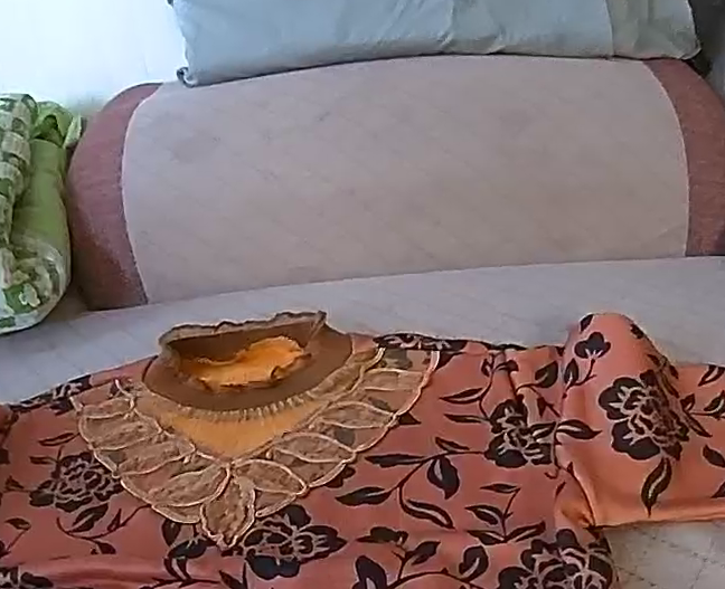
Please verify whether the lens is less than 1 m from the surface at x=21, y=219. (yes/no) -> yes
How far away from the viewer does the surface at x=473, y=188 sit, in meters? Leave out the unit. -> 0.741
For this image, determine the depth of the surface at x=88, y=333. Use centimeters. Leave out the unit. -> 69.6
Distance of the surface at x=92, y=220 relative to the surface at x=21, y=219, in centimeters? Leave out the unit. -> 8.4
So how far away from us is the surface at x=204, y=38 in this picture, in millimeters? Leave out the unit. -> 823
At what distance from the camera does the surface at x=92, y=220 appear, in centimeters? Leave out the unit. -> 76.9
